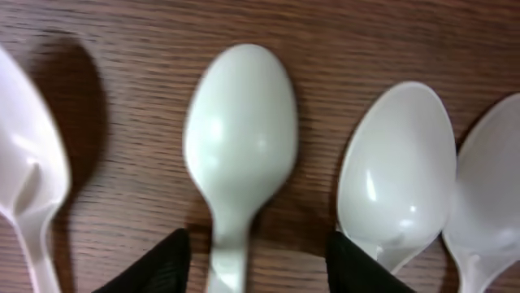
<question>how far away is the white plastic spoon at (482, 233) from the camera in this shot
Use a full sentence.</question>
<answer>From where the picture was taken, the white plastic spoon at (482, 233) is about 91 mm away.</answer>
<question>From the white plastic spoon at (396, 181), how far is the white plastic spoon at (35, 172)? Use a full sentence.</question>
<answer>In the real scene, the white plastic spoon at (396, 181) and the white plastic spoon at (35, 172) are separated by 118 mm, point to point.</answer>
